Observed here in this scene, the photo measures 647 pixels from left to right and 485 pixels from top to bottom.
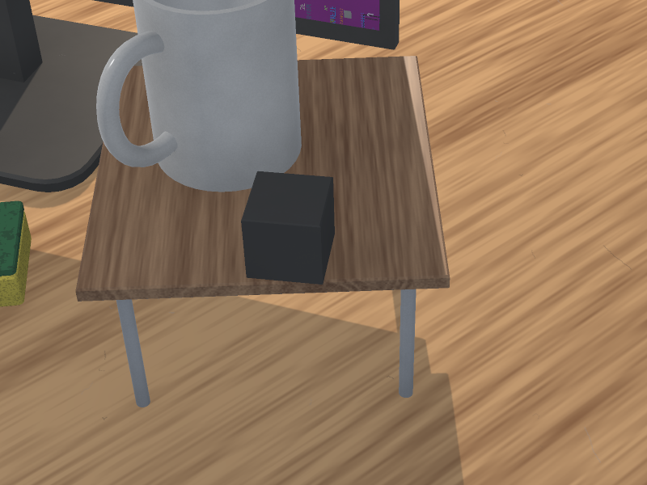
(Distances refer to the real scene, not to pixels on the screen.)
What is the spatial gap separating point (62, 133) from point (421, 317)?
26.6 cm

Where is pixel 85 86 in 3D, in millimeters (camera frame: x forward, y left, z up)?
(804, 156, 102)

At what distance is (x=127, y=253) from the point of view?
55.2 centimetres

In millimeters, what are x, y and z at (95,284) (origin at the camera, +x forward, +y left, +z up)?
(537, 100, -19)

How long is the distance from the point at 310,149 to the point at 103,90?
0.396ft

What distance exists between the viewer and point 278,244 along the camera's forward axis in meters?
0.521

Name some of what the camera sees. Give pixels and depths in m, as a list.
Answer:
- cube (289, 227): 0.513 m

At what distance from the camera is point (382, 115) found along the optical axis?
24.62 inches

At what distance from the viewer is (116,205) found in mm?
577

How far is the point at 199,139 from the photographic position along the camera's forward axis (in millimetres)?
564

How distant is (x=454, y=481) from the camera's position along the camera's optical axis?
1.868 ft

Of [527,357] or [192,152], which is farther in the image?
[527,357]

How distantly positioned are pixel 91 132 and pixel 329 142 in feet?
0.706

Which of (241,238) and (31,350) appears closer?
(241,238)

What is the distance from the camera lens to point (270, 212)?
0.518 meters

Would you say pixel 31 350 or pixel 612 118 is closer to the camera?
pixel 31 350

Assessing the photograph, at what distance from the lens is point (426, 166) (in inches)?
23.37
